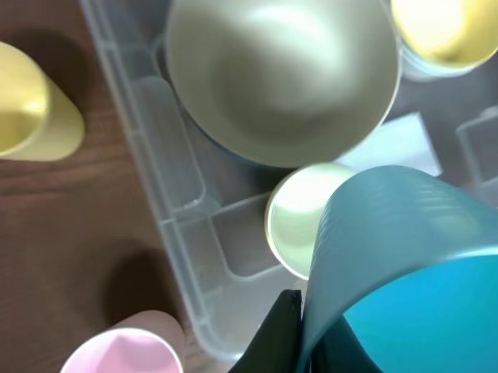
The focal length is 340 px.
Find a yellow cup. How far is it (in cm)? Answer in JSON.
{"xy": [22, 117], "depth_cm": 28.3}
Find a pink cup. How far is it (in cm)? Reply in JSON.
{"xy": [140, 347], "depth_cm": 29.0}
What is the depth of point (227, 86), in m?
0.29
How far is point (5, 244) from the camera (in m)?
0.28
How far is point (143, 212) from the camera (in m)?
0.30
